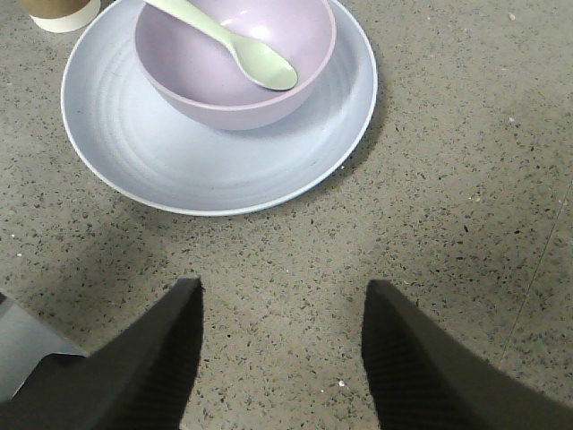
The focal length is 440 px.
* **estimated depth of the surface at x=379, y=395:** 0.107 metres
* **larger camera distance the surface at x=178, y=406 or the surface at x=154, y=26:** the surface at x=154, y=26
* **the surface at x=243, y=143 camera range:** 0.312 metres
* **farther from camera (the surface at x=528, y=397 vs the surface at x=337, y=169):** the surface at x=337, y=169
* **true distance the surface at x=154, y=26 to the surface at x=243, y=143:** 0.099 metres
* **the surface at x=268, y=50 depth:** 0.340 metres
